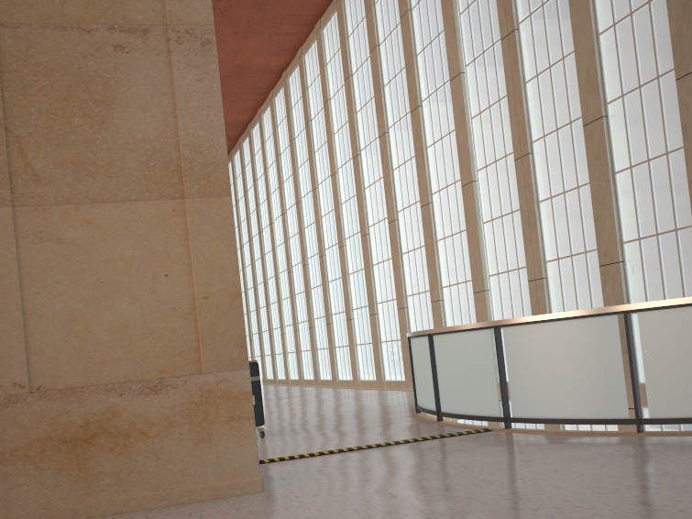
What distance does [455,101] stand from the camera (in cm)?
2711

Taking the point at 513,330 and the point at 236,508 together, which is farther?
the point at 513,330

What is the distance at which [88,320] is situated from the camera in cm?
902

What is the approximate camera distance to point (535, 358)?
40.5ft

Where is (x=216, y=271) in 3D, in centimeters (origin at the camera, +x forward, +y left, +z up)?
(953, 152, -15)

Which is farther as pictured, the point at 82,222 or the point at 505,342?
the point at 505,342

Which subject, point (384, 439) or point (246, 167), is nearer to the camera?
point (384, 439)

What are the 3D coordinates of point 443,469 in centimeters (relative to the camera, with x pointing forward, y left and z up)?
(969, -118, -253)

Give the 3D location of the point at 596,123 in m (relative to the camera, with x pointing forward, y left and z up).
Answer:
(20.23, -6.04, 3.26)

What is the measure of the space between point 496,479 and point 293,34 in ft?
116

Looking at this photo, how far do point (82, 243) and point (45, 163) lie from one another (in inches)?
38.4

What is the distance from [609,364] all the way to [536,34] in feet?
45.0

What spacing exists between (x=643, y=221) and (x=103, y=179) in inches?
536

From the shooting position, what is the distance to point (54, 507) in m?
8.59

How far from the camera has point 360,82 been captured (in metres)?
35.5

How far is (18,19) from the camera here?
30.4 feet

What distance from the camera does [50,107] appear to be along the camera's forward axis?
30.3 feet

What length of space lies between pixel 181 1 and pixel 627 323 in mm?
7103

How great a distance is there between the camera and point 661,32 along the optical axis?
18232 millimetres

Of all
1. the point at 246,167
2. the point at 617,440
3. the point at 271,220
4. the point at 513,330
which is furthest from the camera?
the point at 246,167

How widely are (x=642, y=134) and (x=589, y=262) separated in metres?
3.57

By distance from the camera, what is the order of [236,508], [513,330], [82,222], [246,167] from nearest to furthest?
[236,508]
[82,222]
[513,330]
[246,167]

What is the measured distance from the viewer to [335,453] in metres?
12.2
